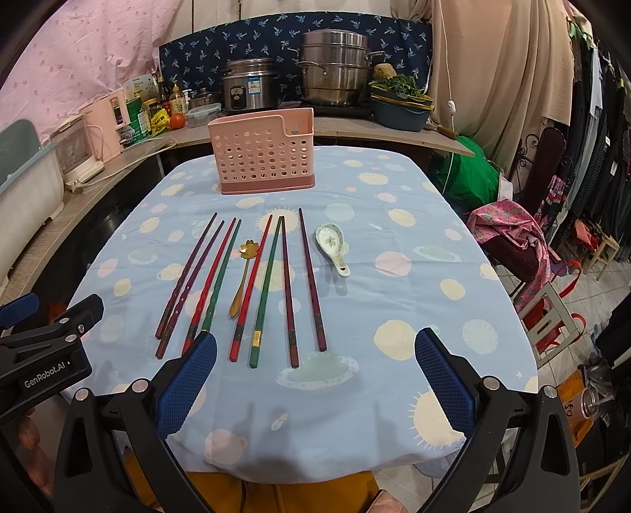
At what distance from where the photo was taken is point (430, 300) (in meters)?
0.27

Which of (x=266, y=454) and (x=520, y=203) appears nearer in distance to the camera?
(x=266, y=454)

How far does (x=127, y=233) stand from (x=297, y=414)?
0.44m

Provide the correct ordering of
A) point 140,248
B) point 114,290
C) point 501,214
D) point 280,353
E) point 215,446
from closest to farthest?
point 215,446, point 280,353, point 114,290, point 140,248, point 501,214

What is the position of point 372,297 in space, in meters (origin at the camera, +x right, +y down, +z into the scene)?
(0.063, 0.037, 0.271)

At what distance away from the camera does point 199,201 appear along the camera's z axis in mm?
429

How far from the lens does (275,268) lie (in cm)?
30.4

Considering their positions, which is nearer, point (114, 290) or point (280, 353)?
point (280, 353)

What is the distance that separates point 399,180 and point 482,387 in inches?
19.52

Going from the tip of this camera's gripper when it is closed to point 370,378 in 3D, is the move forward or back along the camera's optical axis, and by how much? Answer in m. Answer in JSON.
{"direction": "forward", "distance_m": 0.076}

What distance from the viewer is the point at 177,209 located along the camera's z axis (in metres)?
0.41

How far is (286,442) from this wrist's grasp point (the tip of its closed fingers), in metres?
0.12

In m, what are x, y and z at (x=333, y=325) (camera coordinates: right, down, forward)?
(0.017, 0.062, 0.246)

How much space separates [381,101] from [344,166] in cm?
40.4

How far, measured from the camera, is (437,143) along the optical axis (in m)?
0.68

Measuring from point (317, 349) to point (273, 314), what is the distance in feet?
0.21

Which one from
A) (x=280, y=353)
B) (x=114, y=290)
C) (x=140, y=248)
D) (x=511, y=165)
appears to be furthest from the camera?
(x=511, y=165)

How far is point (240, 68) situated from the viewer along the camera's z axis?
0.72m

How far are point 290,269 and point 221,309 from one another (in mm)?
97

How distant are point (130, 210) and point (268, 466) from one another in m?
0.86

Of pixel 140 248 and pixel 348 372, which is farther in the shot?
pixel 140 248

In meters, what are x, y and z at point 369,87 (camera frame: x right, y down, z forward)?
(0.213, -0.723, 0.786)

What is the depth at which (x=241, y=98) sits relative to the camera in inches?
31.40

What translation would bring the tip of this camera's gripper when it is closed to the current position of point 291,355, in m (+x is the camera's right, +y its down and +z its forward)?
(-0.026, 0.050, 0.093)

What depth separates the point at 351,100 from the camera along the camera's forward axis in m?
0.78

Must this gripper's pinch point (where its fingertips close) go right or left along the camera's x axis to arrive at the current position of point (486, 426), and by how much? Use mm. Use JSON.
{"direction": "right", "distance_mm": 48}

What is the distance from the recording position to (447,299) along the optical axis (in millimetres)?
266
